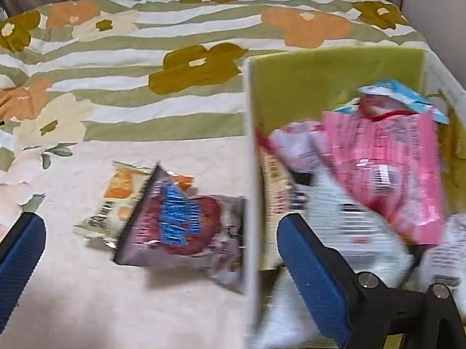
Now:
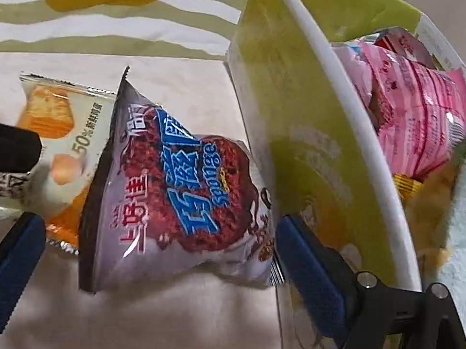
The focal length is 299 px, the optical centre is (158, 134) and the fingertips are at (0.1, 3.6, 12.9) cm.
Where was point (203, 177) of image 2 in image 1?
[187, 218]
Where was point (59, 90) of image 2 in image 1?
[127, 172]
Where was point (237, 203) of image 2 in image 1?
[205, 233]
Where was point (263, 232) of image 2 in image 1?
[224, 251]
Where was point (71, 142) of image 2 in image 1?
[129, 200]
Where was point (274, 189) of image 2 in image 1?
[258, 225]
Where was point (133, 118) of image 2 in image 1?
[154, 188]
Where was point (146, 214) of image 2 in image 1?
[147, 233]
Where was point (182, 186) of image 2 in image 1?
[171, 221]
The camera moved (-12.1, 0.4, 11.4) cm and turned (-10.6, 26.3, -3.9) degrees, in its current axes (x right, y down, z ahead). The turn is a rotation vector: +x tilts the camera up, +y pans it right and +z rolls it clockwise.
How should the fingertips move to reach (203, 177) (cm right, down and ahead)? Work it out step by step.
Same point in image 1: (187, 218)
Lens distortion: small
Without the rotation = (187, 218) rotated by (10.6, -26.3, 3.9) degrees = (42, 160)
Shift in x = 42 - 203 = -161 px
Pixels from centre = 42 - 158 = -116 px
Depth = (focal length · move right - pixels from centre · move ahead) / shift = (299 · (-12.1) - (-116) · 11.4) / (-161) = (-3617.9 - (-1322.4)) / (-161) = -2295.5 / (-161) = 14.3 cm
Right of the camera = (x - centre x) · depth / focal length = (203 - 158) · 14.3 / 299 = 2.2 cm
Down from the camera = (y - centre y) · depth / focal length = (177 - 134) · 14.3 / 299 = 2.1 cm
Offset = (right, down, depth) - fingertips = (2.2, 2.1, 14.3) - (0.1, 3.6, 12.9) = (2.1, -1.5, 1.4) cm
Is that point where the fingertips would close? no
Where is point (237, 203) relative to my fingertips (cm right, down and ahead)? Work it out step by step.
Same point in image 1: (205, 233)
Lens distortion: small
Without the rotation = (205, 233) rotated by (10.6, -26.3, 3.9) degrees = (60, 174)
Shift in x = 60 - 237 = -177 px
Pixels from centre = 60 - 158 = -98 px
Depth = (focal length · move right - pixels from centre · move ahead) / shift = (299 · (-12.1) - (-98) · 11.4) / (-177) = (-3617.9 - (-1117.2)) / (-177) = -2500.7 / (-177) = 14.1 cm
Right of the camera ≈ 3.9 cm
Down from the camera ≈ 3.4 cm
Offset = (right, down, depth) - fingertips = (3.9, 3.4, 14.1) - (0.1, 3.6, 12.9) = (3.8, -0.2, 1.2) cm
Is that point where the fingertips would close? maybe
